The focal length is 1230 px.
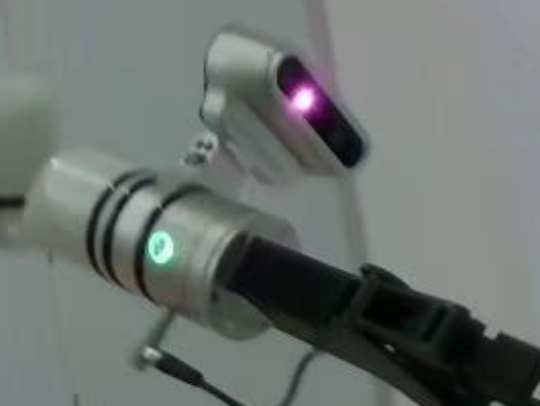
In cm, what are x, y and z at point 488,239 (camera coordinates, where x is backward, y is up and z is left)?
(-114.4, -3.4, -19.6)

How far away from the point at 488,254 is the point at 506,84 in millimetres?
172

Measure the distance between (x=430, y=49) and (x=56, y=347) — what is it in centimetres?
59.5

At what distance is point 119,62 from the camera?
1539 millimetres

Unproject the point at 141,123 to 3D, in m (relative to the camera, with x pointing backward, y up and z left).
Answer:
(-1.532, 0.099, 0.159)

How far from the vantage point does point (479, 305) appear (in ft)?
3.876

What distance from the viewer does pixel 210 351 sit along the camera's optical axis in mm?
1505

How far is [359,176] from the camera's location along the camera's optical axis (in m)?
1.481

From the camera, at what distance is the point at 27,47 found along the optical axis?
153.5 cm

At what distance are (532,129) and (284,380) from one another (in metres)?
0.590

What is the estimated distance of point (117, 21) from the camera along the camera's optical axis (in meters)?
1.543

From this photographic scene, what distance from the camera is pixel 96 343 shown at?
59.05 inches

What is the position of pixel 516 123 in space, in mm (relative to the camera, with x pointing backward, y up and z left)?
(-1043, 63, -199)

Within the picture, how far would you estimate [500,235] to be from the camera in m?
1.117

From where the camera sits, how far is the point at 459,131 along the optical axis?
1175mm

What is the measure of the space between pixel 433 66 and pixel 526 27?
8.44 inches
